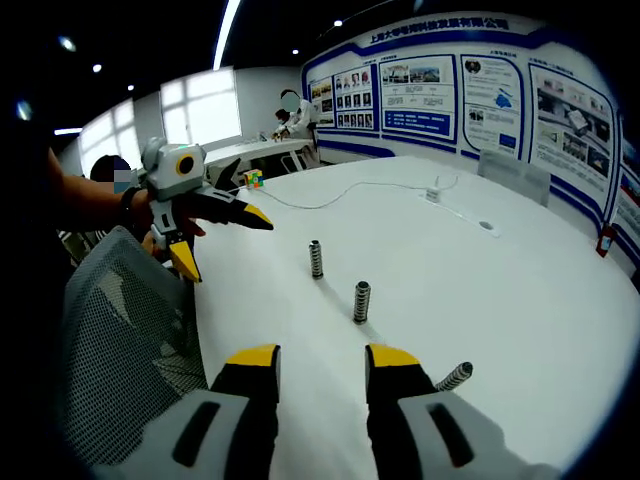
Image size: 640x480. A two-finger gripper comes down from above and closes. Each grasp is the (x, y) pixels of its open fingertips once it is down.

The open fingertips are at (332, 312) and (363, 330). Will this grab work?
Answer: No

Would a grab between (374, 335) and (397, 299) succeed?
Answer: No

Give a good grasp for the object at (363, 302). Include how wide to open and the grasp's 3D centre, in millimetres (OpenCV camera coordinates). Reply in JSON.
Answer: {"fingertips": [[347, 321], [373, 289]], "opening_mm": 54, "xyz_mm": [40, 62, 219]}

